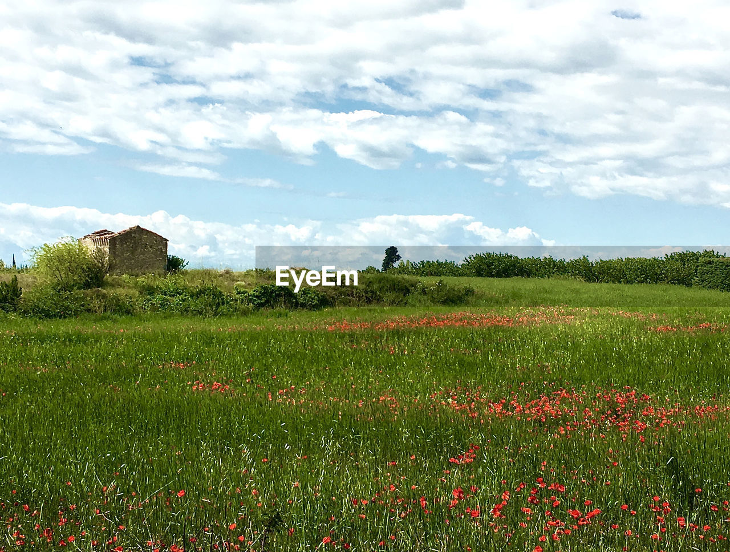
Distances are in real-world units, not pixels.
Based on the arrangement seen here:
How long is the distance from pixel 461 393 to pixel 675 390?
3.44 metres

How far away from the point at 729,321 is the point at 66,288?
1025 inches

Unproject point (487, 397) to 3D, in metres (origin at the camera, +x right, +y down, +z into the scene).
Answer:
(1.80, 1.79, 8.85)

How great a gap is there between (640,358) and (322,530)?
9.11 metres

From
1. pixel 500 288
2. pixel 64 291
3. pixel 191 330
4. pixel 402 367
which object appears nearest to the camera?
pixel 402 367

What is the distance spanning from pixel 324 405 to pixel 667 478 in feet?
14.1

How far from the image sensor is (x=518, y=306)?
2716cm

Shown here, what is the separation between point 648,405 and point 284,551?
6.31m

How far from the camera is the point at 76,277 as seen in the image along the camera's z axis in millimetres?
30062

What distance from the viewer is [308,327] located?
651 inches

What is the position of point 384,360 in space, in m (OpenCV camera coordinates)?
(0.39, 1.66, 11.79)

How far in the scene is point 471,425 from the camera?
7320 millimetres

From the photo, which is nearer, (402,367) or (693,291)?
(402,367)

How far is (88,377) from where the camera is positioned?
10.5 meters

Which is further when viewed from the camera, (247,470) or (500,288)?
(500,288)

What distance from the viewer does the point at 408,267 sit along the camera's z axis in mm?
51094

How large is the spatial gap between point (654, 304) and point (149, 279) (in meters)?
26.5

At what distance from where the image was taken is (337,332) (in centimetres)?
1483

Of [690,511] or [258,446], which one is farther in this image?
[258,446]

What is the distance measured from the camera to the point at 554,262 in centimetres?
5275

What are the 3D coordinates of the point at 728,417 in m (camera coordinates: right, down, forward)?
(4.52, 1.76, 7.46)

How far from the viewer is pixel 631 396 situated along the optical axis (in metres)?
8.88

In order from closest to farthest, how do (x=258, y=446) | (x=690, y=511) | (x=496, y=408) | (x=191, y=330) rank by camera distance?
1. (x=690, y=511)
2. (x=258, y=446)
3. (x=496, y=408)
4. (x=191, y=330)
